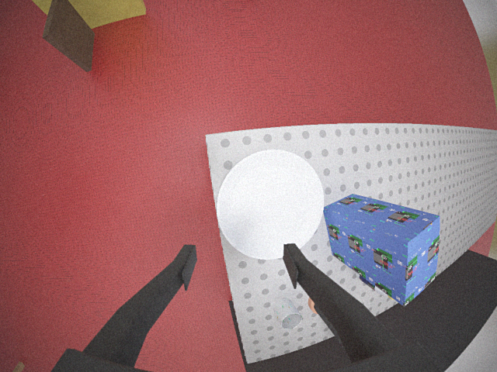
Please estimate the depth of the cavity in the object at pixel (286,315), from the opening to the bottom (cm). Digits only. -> 5.5
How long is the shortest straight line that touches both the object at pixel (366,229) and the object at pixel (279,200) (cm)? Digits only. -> 0.7
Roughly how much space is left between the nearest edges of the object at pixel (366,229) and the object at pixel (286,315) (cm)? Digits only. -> 14.8
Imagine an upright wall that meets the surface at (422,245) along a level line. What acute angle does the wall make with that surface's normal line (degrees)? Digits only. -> 0
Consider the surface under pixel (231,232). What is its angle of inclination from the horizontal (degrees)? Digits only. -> 31
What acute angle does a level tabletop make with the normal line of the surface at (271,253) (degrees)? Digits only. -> 57
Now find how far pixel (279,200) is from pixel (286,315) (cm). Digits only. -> 25.2
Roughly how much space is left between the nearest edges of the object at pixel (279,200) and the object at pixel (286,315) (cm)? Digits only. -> 12.4
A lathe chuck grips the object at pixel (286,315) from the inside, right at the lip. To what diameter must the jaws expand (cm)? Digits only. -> 4.8
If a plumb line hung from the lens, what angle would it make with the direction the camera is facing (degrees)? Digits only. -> 14
